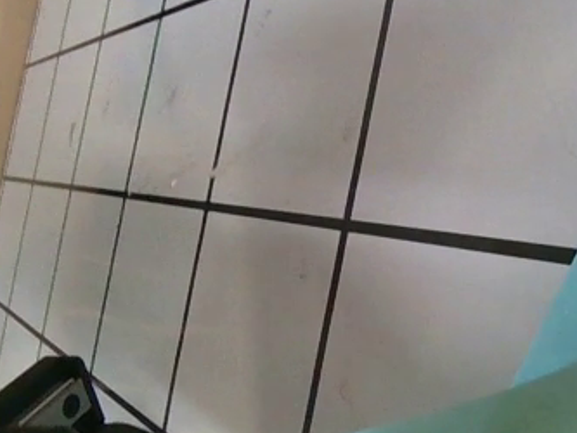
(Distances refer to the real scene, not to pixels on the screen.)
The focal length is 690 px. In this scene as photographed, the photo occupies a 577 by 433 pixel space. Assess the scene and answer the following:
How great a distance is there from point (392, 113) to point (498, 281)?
0.228 feet

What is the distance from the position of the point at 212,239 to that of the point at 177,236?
34 mm

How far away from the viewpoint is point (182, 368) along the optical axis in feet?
0.971

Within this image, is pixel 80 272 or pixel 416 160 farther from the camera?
pixel 80 272

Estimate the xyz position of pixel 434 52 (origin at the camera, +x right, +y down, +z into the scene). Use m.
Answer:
(0.043, -0.048, 0.199)

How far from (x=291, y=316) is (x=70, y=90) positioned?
346 mm

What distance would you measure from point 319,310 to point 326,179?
0.146 ft

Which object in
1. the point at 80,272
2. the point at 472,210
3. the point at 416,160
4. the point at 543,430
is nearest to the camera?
the point at 543,430

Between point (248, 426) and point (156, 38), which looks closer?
point (248, 426)

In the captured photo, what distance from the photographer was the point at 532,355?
0.494 feet

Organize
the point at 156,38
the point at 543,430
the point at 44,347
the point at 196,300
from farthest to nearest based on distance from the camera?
1. the point at 44,347
2. the point at 156,38
3. the point at 196,300
4. the point at 543,430

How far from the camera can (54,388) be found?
7.01 inches

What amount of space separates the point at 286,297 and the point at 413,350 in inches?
2.63

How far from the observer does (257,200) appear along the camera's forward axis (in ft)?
0.881

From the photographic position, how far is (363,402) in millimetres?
197

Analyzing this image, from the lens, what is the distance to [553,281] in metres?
0.150

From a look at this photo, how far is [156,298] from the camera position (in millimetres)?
331

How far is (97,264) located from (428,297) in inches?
10.52

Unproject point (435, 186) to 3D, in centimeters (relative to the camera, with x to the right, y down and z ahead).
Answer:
(4.1, -0.8, 18.8)

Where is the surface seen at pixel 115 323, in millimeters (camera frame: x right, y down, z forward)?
(-88, 56, 369)

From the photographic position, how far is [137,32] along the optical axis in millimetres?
421

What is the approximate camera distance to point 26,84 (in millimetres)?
640

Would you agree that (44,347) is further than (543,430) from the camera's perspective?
Yes
